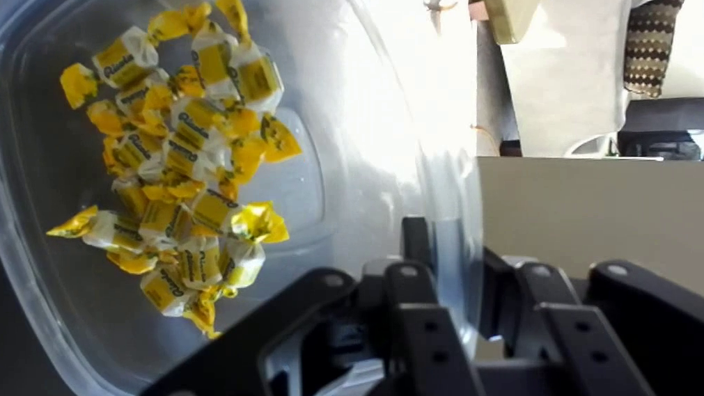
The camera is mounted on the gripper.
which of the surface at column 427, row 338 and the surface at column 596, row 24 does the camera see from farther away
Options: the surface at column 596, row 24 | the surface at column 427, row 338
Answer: the surface at column 596, row 24
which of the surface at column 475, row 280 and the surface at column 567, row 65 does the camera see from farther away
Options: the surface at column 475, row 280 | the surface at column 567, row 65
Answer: the surface at column 567, row 65
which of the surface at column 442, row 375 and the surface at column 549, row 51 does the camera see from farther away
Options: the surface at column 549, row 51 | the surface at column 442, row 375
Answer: the surface at column 549, row 51
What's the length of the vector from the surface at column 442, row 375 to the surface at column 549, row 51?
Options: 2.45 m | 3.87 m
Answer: 2.45 m
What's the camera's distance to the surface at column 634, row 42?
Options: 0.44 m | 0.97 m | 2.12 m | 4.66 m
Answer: 2.12 m
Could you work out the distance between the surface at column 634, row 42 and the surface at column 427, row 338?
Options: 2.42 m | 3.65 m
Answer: 2.42 m
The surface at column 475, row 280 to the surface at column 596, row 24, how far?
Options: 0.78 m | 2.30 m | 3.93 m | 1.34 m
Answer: 2.30 m
